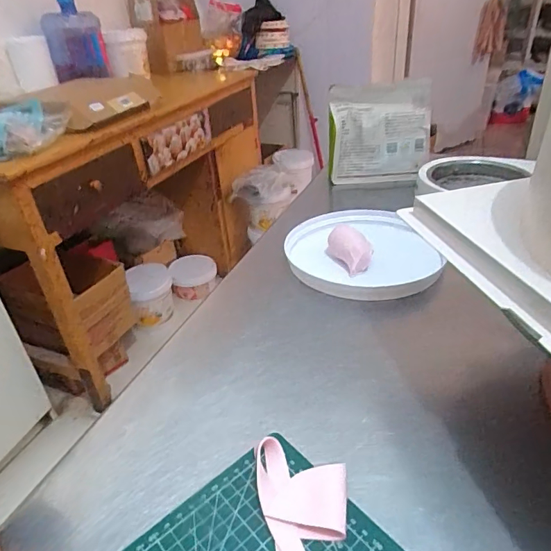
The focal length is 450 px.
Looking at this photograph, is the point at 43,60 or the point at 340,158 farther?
the point at 43,60

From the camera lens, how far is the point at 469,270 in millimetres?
315

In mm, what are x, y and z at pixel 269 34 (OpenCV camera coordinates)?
(-27, -1120, 2069)

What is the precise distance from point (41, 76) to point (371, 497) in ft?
4.819

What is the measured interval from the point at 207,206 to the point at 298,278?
4.399 ft

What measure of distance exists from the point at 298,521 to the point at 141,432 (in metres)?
0.159

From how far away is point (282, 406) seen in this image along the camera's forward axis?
15.54 inches

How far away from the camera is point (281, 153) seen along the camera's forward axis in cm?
205.6

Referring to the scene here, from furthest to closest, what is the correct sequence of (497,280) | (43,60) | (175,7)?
(175,7) > (43,60) > (497,280)

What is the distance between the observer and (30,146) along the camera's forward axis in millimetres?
1014

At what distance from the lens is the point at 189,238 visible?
1.900 meters

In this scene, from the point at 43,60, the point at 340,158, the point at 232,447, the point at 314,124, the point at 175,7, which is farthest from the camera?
the point at 314,124

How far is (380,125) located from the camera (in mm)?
802

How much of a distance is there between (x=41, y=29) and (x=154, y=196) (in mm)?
640

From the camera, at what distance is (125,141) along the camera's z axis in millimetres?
1255

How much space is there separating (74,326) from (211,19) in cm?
135.6

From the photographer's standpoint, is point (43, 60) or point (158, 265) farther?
point (158, 265)

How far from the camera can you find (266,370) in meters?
0.433

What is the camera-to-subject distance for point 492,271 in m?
0.299

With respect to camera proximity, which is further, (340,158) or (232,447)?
(340,158)

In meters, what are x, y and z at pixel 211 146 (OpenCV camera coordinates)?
(-0.235, -0.471, 1.630)

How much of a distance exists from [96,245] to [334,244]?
4.339ft

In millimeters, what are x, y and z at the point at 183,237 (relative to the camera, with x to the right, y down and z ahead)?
(-391, -161, 1897)
